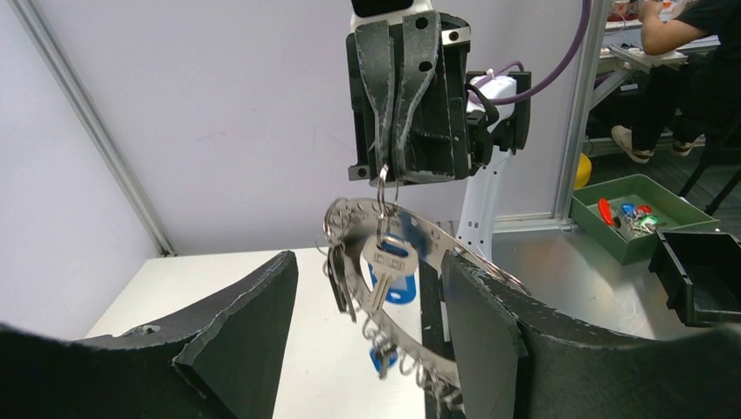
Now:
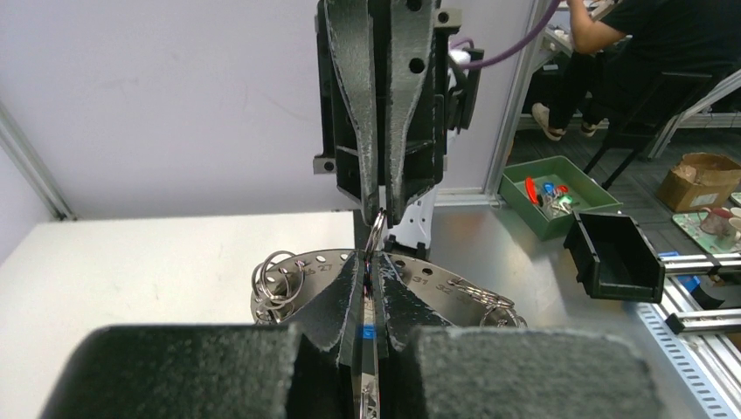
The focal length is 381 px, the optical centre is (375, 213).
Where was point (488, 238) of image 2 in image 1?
[559, 263]
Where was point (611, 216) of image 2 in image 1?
[704, 234]
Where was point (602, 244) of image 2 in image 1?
[697, 268]
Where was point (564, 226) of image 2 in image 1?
[647, 248]
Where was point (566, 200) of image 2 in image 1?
[650, 220]
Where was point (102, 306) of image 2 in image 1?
hidden
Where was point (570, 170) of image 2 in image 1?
[652, 189]
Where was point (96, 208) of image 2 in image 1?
[192, 245]
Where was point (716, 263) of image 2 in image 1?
out of view
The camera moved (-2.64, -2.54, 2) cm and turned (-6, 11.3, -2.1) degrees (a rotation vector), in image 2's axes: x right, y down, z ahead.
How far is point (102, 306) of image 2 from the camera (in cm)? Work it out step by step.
In image 1: hidden, so can't triangulate
Depth ≈ 66.0 cm
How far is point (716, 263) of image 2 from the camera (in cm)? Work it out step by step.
In image 1: out of view, so can't triangulate
Depth ≈ 74.3 cm
